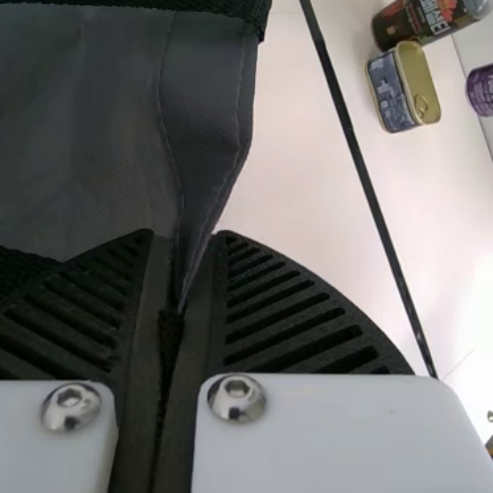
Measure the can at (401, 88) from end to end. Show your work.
Physical span ~ 9.2 cm
Edge pixels: (390, 50), (414, 127)
Apparent span = sqrt((414 - 390)**2 + (127 - 50)**2) = 81 px
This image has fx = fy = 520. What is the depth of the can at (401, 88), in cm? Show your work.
Distance = focal length * physical span / apparent span = 520 * 9.2 / 81 = 59.1 cm
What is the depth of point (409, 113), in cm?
58.6
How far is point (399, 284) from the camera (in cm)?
58.1
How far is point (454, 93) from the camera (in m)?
0.734
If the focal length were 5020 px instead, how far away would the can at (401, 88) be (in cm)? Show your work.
Distance = focal length * physical span / apparent span = 5020 * 9.2 / 81 = 570.2 cm
